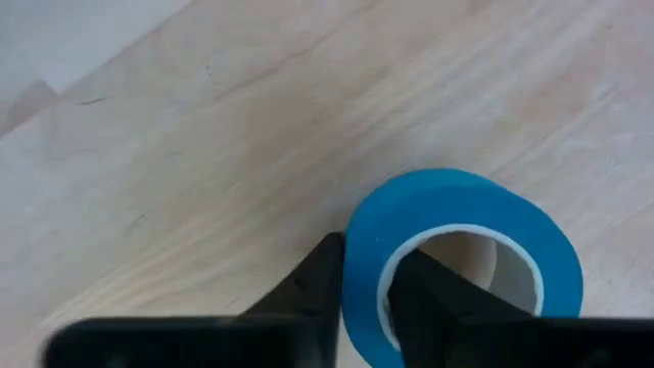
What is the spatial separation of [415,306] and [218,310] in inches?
2.68

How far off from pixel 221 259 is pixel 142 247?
0.02 metres

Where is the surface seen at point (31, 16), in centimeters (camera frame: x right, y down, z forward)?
(-7.7, -4.4, 8.4)

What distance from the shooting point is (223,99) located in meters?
0.09

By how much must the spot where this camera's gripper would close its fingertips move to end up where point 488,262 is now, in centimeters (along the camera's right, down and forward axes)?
(4.3, 0.6, 0.0)

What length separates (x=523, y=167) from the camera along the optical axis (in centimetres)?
10.7

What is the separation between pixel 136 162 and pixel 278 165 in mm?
41

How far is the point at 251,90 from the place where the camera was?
93 millimetres

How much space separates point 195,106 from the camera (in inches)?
3.67

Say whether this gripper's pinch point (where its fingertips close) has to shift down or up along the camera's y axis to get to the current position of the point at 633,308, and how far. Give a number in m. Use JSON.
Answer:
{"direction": "down", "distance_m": 0.027}

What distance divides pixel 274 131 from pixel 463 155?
0.194ft

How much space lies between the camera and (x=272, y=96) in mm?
94

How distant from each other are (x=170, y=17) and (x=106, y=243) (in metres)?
0.07

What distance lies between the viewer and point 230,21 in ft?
0.29

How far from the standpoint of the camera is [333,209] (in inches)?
4.12

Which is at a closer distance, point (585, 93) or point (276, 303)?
point (276, 303)

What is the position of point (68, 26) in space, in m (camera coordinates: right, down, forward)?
(-0.068, -0.042, 0.085)

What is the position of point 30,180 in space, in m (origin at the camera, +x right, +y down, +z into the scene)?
(-0.086, -0.002, 0.094)

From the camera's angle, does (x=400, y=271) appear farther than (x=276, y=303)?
Yes

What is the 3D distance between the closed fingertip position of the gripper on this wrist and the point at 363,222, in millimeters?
22

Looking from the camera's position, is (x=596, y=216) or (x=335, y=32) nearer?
(x=335, y=32)

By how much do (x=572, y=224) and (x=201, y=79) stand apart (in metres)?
0.13

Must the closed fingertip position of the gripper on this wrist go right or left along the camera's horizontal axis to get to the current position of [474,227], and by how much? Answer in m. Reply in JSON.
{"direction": "right", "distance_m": 0.027}

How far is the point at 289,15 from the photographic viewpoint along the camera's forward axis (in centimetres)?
8.9

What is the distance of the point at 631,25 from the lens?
0.322 feet

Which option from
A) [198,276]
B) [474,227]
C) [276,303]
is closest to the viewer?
[276,303]

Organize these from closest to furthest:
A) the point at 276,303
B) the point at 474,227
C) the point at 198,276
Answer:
the point at 276,303, the point at 474,227, the point at 198,276
